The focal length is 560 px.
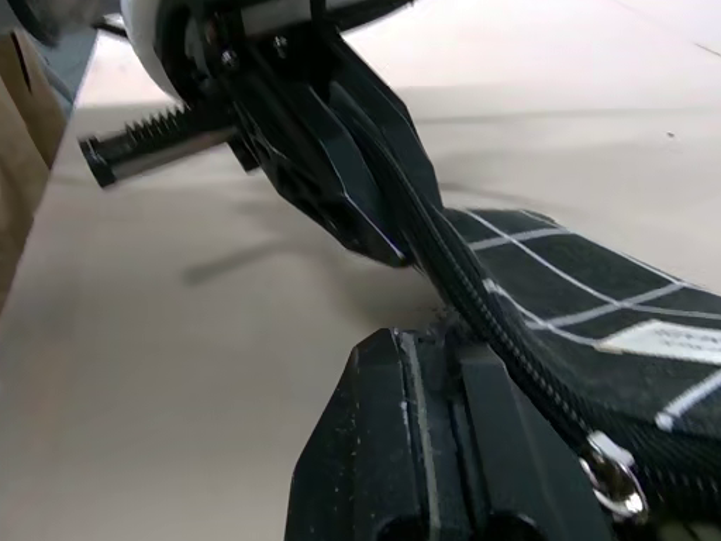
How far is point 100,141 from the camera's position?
166 millimetres

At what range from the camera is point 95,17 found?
0.737 feet

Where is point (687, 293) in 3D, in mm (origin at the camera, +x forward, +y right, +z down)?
(140, 82, 6)

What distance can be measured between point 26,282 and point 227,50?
0.14 meters

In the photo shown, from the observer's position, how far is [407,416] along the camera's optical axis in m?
0.07

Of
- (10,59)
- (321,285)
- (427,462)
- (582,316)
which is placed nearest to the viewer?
(427,462)

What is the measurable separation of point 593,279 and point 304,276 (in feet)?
0.37

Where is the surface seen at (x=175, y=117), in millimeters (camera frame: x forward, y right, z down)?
(169, -56, -46)

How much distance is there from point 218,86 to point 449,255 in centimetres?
9.4

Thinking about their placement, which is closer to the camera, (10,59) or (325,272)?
(325,272)

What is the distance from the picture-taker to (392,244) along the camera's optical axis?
0.444 ft

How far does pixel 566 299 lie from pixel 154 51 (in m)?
0.14

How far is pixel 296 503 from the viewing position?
6.0 centimetres

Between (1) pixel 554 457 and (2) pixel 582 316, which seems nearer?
(1) pixel 554 457

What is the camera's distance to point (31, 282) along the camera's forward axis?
8.88 inches

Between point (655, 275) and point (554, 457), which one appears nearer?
point (554, 457)

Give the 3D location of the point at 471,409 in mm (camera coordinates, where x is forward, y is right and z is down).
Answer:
(67, 13, 17)

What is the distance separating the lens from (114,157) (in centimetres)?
16.5

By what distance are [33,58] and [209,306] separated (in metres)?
0.68

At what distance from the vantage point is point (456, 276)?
108 millimetres

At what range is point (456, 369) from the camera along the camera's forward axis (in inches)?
2.91

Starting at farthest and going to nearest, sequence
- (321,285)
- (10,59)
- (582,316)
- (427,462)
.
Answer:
(10,59), (321,285), (582,316), (427,462)

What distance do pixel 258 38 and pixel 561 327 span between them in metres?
0.11
